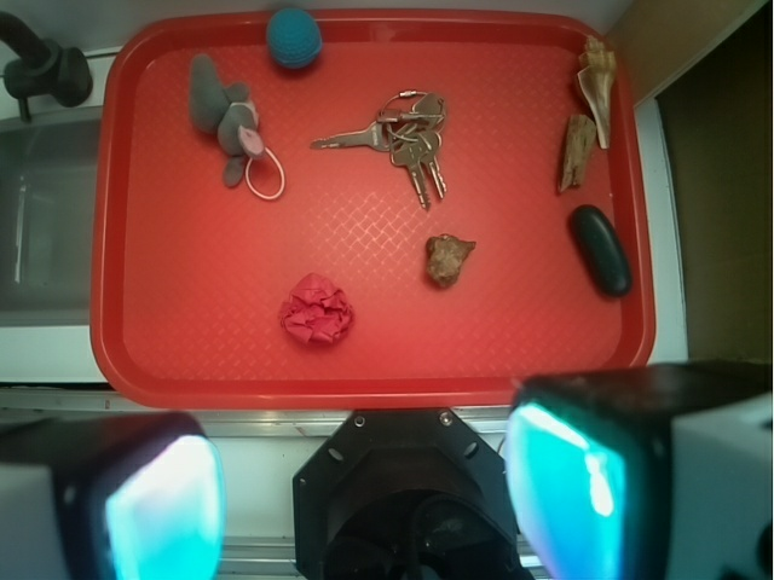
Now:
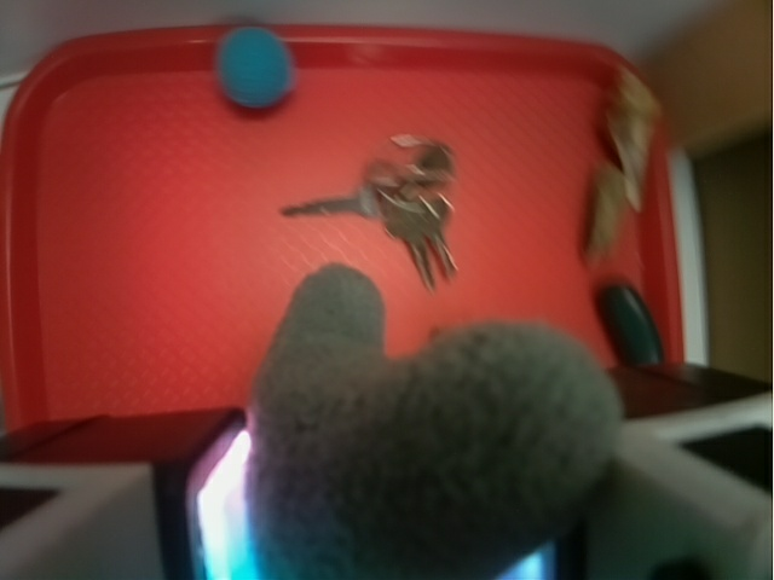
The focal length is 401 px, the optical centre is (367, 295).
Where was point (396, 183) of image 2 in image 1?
[397, 120]
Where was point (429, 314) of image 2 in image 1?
[426, 227]
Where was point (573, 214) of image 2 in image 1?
[548, 152]
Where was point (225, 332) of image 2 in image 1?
[265, 236]
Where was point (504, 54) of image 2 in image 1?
[489, 28]
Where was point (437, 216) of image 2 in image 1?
[433, 151]
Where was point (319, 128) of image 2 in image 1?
[342, 85]
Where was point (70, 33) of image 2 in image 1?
[159, 16]
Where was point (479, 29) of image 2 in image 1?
[468, 10]
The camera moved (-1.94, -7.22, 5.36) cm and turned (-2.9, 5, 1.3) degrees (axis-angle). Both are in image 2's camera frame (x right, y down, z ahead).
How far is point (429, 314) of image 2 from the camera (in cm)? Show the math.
Match in image 1: (426, 227)
Lens distortion: small
Without the rotation = (426, 227) rotated by (2.9, -5, -1.3) degrees = (389, 206)
Parallax in y = 206 - 314 = -108 px
Pixels from centre = 206 - 295 = -89 px
Depth = (focal length · move down - pixels from centre · move ahead) / parallax = (401 · (-7.22) - (-89) · 5.36) / (-108) = (-2895.22 - (-477.04)) / (-108) = -2418.18 / (-108) = 22.4 cm
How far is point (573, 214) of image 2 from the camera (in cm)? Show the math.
Match in image 1: (548, 152)
Lens distortion: small
Without the rotation = (548, 152) rotated by (2.9, -5, -1.3) degrees = (507, 130)
Parallax in y = 130 - 214 = -84 px
Pixels from centre = 130 - 295 = -165 px
Depth = (focal length · move down - pixels from centre · move ahead) / parallax = (401 · (-7.22) - (-165) · 5.36) / (-84) = (-2895.22 - (-884.4)) / (-84) = -2010.82 / (-84) = 23.9 cm
